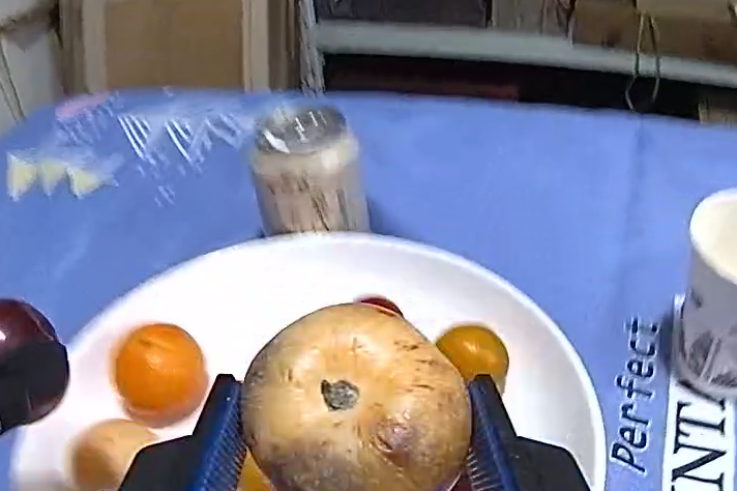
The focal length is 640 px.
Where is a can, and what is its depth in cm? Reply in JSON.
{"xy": [303, 156], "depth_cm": 34.4}
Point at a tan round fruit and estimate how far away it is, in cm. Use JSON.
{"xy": [355, 409], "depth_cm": 10.6}
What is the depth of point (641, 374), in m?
0.298
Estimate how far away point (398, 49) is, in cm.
133.3
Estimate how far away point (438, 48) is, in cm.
129.9
